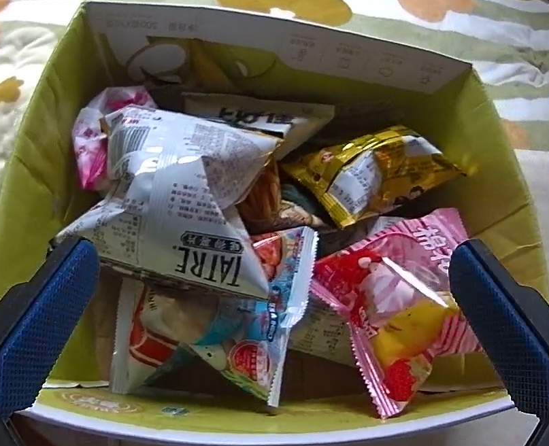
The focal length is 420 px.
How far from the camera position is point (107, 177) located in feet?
0.76

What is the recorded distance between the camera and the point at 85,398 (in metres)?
0.19

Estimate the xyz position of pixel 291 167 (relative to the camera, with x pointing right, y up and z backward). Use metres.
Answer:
(0.012, 0.040, -0.300)

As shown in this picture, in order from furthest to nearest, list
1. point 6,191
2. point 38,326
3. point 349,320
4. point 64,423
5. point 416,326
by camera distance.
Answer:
point 349,320, point 416,326, point 6,191, point 64,423, point 38,326

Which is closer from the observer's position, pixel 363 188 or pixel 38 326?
pixel 38 326

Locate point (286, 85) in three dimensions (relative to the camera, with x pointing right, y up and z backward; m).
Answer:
(0.009, 0.104, -0.305)

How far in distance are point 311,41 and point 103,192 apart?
6.78 inches

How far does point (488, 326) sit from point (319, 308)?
184mm

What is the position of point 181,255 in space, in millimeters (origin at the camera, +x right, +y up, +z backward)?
(-43, -16, -193)

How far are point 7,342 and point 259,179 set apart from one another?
0.669 ft

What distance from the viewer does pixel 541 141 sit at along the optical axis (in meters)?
0.64

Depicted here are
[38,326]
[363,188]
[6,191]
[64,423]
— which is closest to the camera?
[38,326]

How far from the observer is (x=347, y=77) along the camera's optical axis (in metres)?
0.30

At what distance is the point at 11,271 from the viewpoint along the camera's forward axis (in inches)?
6.97

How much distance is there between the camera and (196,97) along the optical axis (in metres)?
0.31

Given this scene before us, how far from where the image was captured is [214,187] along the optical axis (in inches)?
8.13

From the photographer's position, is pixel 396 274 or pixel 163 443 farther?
pixel 396 274

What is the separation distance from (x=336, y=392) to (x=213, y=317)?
12.8 centimetres

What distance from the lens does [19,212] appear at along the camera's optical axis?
0.616 feet

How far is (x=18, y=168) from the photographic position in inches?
7.28

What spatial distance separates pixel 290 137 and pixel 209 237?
0.406ft

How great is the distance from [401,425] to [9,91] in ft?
1.98

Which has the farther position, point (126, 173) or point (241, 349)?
point (241, 349)
